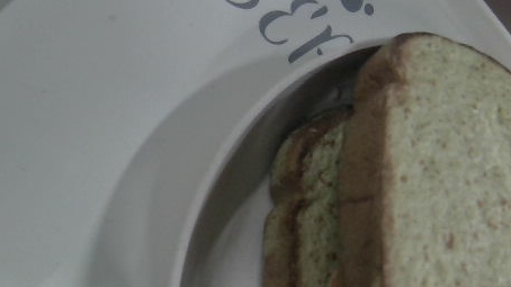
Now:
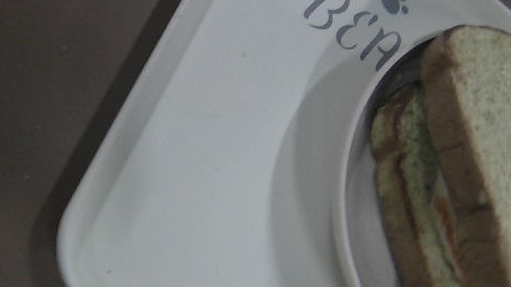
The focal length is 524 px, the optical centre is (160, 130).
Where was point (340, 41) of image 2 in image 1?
[264, 30]
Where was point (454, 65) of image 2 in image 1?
[397, 81]
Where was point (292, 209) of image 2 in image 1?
[134, 245]
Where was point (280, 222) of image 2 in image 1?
[112, 259]
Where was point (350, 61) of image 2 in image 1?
[271, 60]
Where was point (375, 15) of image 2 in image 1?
[324, 6]
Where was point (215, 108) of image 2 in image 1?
[49, 80]
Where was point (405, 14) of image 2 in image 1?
[368, 15]
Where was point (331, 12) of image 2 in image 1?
out of view
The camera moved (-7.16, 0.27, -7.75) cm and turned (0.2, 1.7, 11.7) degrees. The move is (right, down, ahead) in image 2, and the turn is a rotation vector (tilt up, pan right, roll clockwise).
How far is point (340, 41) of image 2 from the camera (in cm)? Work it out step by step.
In image 1: (264, 30)
Lens distortion: small
Corrected for the turn = (264, 30) rotated by (-0.2, -1.7, -11.7) degrees = (226, 15)
Parallax in x = 226 - 340 = -114 px
Pixels from centre = 226 - 160 = 66 px
Depth = (focal length * move right - pixels from centre * move ahead) / parallax = (524 * (-7.16) - 66 * (-7.75)) / (-114) = (-3751.84 - (-511.5)) / (-114) = -3240.34 / (-114) = 28.4 cm
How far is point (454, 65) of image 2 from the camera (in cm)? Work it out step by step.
In image 1: (397, 81)
Lens distortion: small
Corrected for the turn = (397, 81) rotated by (-0.2, -1.7, -11.7) degrees = (364, 39)
Parallax in x = 364 - 454 = -90 px
Pixels from centre = 364 - 160 = 204 px
Depth = (focal length * move right - pixels from centre * move ahead) / parallax = (524 * (-7.16) - 204 * (-7.75)) / (-90) = (-3751.84 - (-1581)) / (-90) = -2170.84 / (-90) = 24.1 cm
